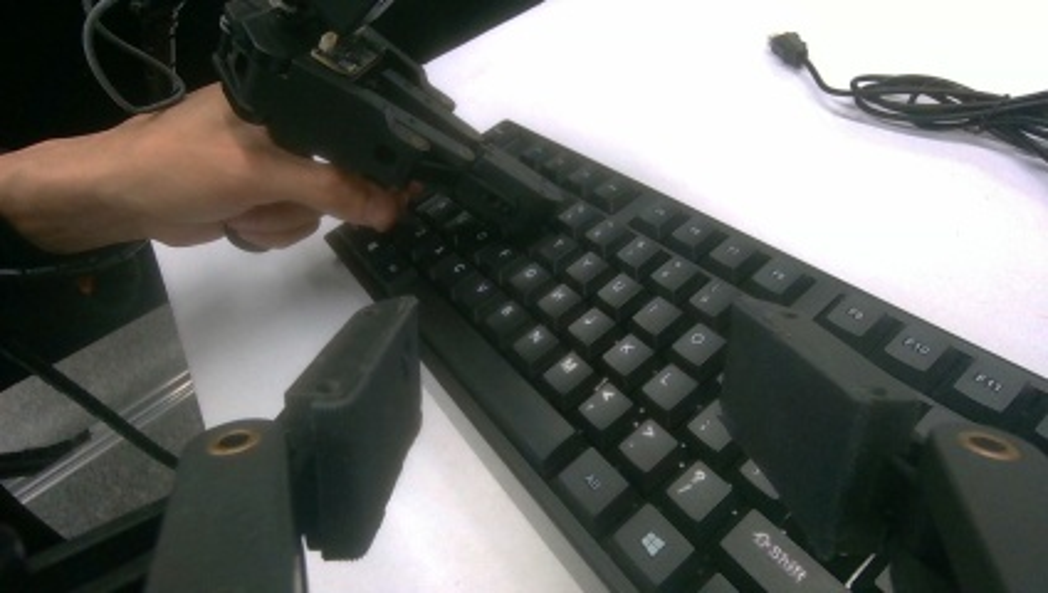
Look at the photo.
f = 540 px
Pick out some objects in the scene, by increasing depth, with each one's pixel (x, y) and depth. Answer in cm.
- black keyboard: [589, 352], 19.1 cm
- black coiled cable: [925, 102], 26.8 cm

